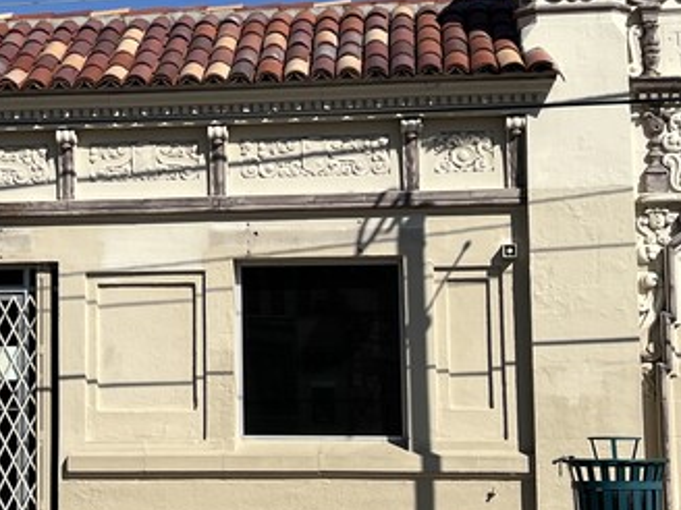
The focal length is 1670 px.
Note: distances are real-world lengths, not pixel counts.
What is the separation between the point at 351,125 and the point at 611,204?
2319 mm

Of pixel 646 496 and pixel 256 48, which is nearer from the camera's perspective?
pixel 646 496

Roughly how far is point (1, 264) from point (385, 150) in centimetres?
357

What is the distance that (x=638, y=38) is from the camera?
589 inches

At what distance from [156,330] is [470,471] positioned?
2.97 m

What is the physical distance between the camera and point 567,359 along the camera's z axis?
14622mm

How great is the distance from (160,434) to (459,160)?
3561mm

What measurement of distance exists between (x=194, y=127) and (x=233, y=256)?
47.2 inches

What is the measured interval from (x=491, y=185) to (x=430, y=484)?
264 centimetres

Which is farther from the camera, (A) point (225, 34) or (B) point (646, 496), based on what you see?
(A) point (225, 34)

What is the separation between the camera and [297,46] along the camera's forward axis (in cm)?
1539

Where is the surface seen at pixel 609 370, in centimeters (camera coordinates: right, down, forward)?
(228, 98, 1463)

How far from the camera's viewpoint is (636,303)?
1465cm

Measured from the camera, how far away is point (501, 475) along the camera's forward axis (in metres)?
14.6

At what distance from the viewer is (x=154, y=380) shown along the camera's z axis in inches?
582

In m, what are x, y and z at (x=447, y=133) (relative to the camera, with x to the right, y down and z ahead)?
(0.93, -1.07, 14.82)

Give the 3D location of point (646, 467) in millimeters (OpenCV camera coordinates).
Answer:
(2102, 1466, 11929)

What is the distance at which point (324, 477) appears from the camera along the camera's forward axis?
47.9ft

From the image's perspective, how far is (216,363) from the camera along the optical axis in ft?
48.3

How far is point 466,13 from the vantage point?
1605cm
